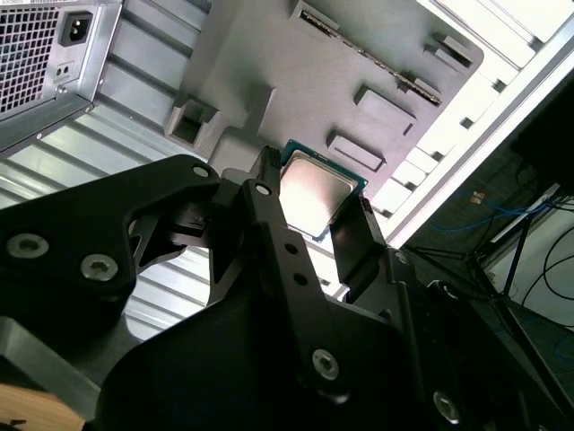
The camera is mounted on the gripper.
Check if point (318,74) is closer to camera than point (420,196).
yes

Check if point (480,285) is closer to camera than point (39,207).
no

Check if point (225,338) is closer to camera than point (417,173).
yes

